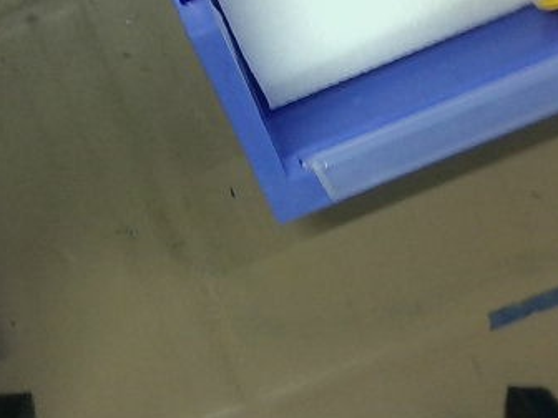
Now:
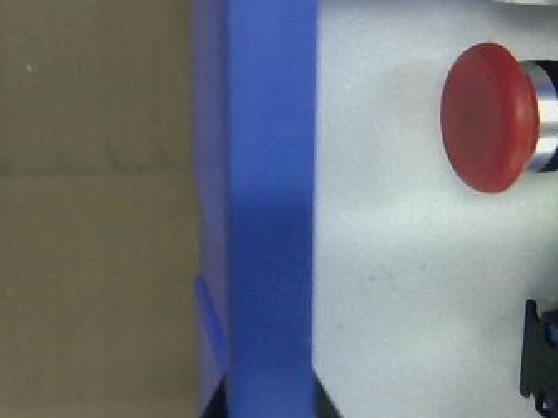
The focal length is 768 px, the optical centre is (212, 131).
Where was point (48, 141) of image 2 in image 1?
out of view
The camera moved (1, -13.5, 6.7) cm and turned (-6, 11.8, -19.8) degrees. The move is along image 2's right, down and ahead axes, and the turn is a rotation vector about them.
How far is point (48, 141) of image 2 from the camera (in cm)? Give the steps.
In image 1: out of view, so can't triangulate
Depth by eye ≈ 31.5 cm
